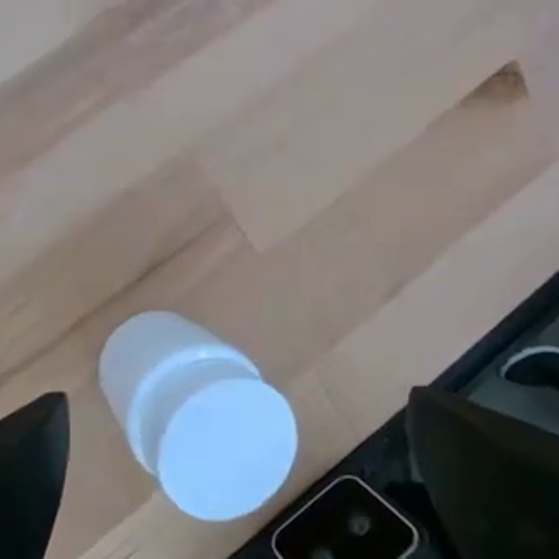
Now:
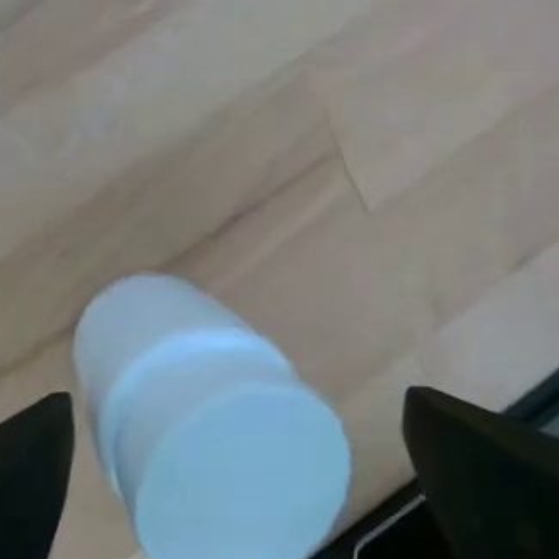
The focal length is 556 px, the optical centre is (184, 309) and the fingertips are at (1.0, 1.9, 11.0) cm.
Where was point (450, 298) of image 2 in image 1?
[338, 321]
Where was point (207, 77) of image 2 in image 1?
[115, 166]
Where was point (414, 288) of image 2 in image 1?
[305, 315]
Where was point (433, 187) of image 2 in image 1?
[311, 234]
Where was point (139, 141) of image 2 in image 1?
[65, 216]
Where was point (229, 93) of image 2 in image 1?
[135, 176]
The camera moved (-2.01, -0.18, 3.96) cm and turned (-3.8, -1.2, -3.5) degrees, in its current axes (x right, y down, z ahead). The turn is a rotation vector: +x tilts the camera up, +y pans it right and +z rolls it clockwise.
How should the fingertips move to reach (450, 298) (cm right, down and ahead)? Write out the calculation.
In image 1: (338, 321)
Lens distortion: small
With the camera's turn undone = (338, 321) rotated by (3.8, 1.2, 3.5) degrees = (351, 294)
Shift in x = 351 − 450 = -99 px
Pixels from centre = 351 − 184 = 167 px
Depth = (focal length × move right − pixels from centre × move ahead) / shift = (556 × (-2.01) − 167 × 3.96) / (-99) = (-1117.56 − 661.32) / (-99) = -1778.88 / (-99) = 18.0 cm
Right of the camera = (x − centre x) × depth / focal length = (450 − 184) × 18.0 / 556 = 8.6 cm
Down from the camera = (y − centre y) × depth / focal length = (298 − 309) × 18.0 / 556 = -0.4 cm
From the fingertips = (right, down, depth) − fingertips = (8.6, -0.4, 18.0) − (1.0, 1.9, 11.0) = (7.6, -2.3, 7.0) cm
Between the fingers? no
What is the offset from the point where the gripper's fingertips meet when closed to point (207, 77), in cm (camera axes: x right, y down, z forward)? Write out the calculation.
In image 1: (115, 166)
Lens distortion: small
With the camera's turn undone = (115, 166) rotated by (3.8, 1.2, 3.5) degrees = (136, 123)
Shift in x = 136 − 207 = -71 px
Pixels from centre = 136 − 184 = -48 px
Depth = (focal length × move right − pixels from centre × move ahead) / shift = (556 × (-2.01) − (-48) × 3.96) / (-71) = (-1117.56 − (-190.08)) / (-71) = -927.48 / (-71) = 13.1 cm
Right of the camera = (x − centre x) × depth / focal length = (207 − 184) × 13.1 / 556 = 0.5 cm
Down from the camera = (y − centre y) × depth / focal length = (77 − 309) × 13.1 / 556 = -5.5 cm
From the fingertips = (right, down, depth) − fingertips = (0.5, -5.5, 13.1) − (1.0, 1.9, 11.0) = (-0.5, -7.4, 2.1) cm
Between the fingers? no
